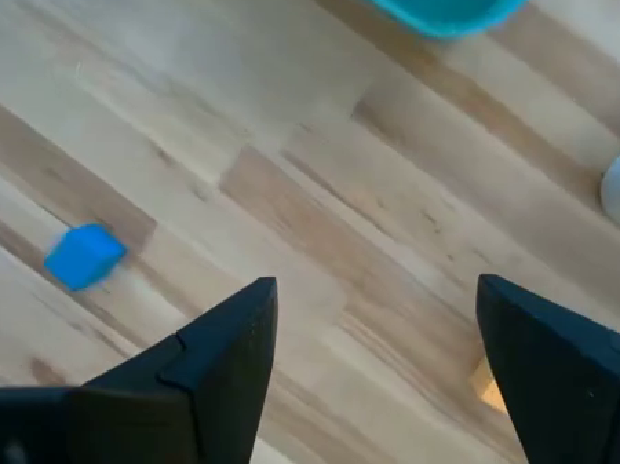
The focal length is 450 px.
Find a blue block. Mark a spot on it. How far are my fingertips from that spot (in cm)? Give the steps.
Where the fingertips would meet: at (382, 294), depth ~ 10.9 cm
Blue block: at (84, 258), depth ~ 28.7 cm
Forward = object depth - fingertip depth = 28.7 - 10.9 = 17.8 cm
Right of the fingertips ~ -17.5 cm
Down from the fingertips ~ 0.7 cm
Total distance = sqrt(forward**2 + right**2 + down**2) = sqrt(17.8**2 + (-17.5)**2 + 0.7**2) = 25.0 cm
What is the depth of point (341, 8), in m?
0.280
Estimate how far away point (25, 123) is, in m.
0.309
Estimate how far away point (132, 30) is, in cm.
29.3
